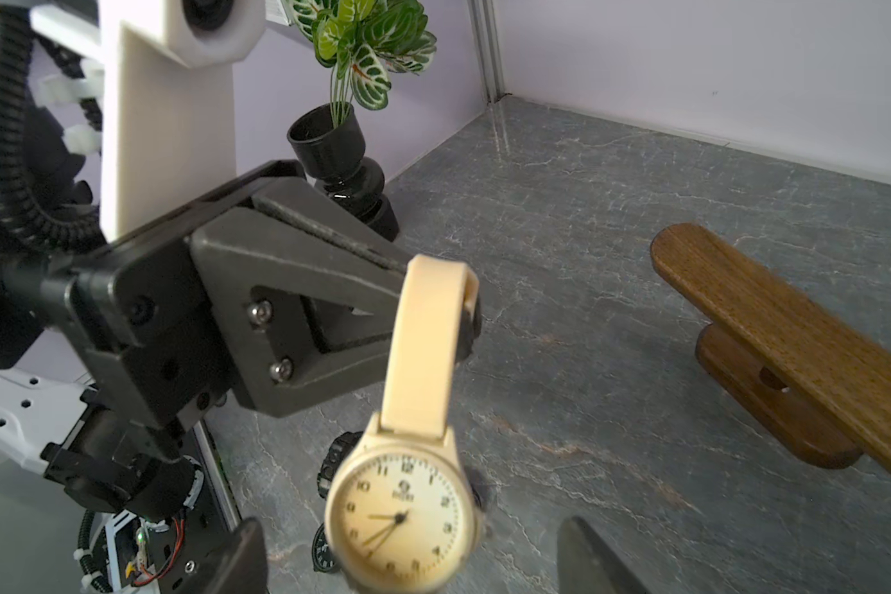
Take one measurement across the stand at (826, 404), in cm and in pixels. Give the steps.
Actual size ~ 9.2 cm
Edge pixels: (792, 454), (871, 339)
Size in the image = sqrt((871 - 792)**2 + (454 - 339)**2) = 140 px
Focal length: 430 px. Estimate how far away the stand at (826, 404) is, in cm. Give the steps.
Distance = focal length * actual size / size in the image = 430 * 9.2 / 140 = 28.3 cm
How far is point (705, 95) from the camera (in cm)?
56.2
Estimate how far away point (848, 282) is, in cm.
39.6
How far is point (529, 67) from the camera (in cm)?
76.8
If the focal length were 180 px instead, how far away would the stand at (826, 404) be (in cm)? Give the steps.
Distance = focal length * actual size / size in the image = 180 * 9.2 / 140 = 11.8 cm
